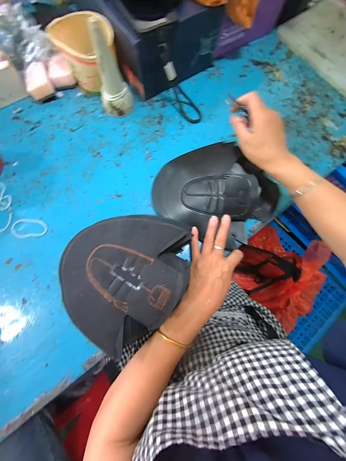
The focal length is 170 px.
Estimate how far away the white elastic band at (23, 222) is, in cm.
34.1
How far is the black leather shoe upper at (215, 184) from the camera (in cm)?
35.1
